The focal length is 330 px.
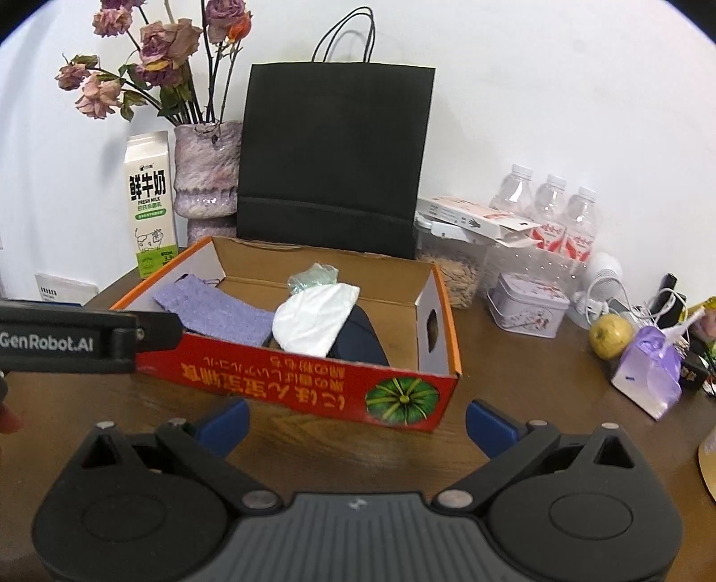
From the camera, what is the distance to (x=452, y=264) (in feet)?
1.47

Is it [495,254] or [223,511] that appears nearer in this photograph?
[223,511]

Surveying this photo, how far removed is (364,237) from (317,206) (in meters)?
0.07

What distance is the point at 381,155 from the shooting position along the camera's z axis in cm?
36.8

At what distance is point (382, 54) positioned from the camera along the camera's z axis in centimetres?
38.2

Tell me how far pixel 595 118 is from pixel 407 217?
383 millimetres

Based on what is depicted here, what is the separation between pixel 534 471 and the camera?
6.9cm

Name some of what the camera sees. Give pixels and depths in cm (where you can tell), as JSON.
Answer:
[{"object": "white cloth bag", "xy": [314, 321], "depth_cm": 30.7}, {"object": "tin", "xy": [528, 310], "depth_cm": 41.9}, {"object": "pale green crumpled bag", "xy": [314, 279]}, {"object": "purple tissue pack", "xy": [649, 376]}, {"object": "purple knitted pouch", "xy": [214, 314], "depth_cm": 35.9}, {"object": "black paper bag", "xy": [330, 157], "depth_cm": 38.5}]

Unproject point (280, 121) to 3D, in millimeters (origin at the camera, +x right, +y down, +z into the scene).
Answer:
(-101, -265, 370)

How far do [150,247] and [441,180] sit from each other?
472 mm

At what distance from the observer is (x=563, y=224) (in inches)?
17.27

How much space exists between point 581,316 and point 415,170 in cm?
37.3

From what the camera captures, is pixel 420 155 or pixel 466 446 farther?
pixel 420 155

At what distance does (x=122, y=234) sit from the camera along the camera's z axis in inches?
24.40

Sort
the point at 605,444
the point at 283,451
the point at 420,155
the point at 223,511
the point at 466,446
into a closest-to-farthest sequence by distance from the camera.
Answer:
the point at 223,511, the point at 605,444, the point at 283,451, the point at 466,446, the point at 420,155

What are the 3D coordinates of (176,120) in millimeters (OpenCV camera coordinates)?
(-274, -306, 377)

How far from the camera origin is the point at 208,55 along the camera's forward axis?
0.28 m

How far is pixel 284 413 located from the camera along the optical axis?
282 mm
